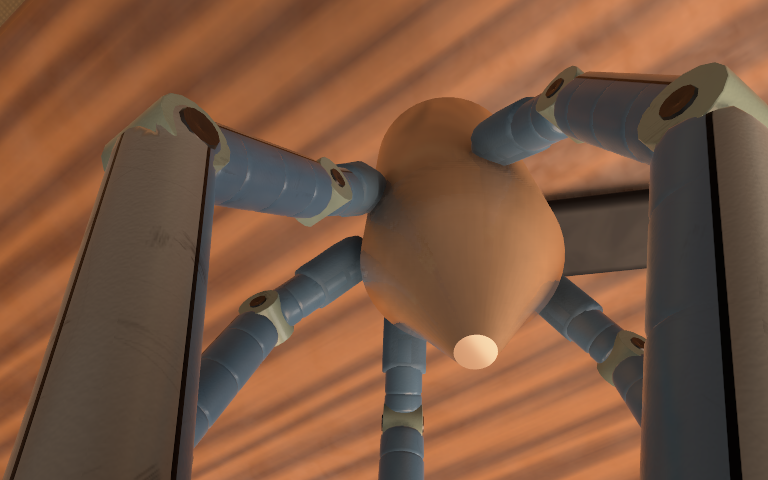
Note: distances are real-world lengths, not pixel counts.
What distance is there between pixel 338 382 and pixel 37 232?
270 mm

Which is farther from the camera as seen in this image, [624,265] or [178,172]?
[624,265]

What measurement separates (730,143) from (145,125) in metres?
0.077

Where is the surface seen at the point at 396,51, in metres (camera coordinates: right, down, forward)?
(0.008, -0.120, 0.332)

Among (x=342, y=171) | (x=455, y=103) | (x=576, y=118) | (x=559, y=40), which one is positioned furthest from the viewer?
(x=559, y=40)

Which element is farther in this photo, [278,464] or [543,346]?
[278,464]

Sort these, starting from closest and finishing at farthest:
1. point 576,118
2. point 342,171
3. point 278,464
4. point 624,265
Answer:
point 576,118 → point 342,171 → point 624,265 → point 278,464

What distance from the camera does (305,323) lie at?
17.07 inches

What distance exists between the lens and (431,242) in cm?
13.4

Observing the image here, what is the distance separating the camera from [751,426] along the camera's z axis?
0.041 meters

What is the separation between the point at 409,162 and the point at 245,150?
7.6cm

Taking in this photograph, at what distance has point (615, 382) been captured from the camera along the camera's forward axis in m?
0.145

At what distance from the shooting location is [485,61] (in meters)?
0.332

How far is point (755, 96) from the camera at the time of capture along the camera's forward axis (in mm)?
69

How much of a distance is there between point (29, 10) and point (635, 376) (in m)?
0.397

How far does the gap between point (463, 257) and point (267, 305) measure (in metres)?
0.059

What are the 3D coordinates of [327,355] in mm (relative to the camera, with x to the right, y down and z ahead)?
(-48, 99, 448)

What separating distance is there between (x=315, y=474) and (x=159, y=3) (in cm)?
43.1

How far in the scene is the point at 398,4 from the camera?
1.047 feet

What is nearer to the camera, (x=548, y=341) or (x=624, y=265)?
(x=624, y=265)

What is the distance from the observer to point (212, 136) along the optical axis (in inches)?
3.24

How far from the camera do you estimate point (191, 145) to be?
7.6 centimetres

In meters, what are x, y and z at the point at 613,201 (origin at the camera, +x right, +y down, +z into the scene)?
(0.155, -0.026, 0.354)
